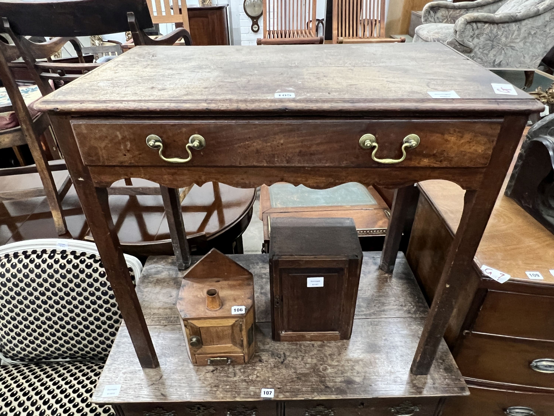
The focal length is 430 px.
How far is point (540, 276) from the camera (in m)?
0.866
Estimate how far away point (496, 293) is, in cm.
88.7
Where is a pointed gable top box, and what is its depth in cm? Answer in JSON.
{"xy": [217, 310], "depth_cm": 93.7}
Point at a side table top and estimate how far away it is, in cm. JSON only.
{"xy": [287, 77], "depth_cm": 78.4}
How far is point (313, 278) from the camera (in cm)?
97.6
